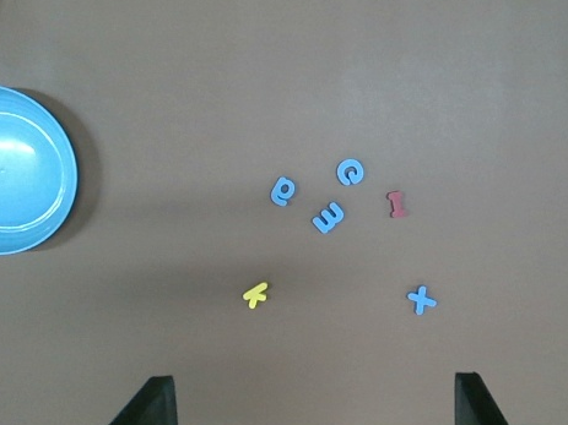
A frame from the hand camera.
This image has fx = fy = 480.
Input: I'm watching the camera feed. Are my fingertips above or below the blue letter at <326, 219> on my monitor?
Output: Below.
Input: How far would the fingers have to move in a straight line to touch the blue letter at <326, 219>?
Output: About 42.3 centimetres.
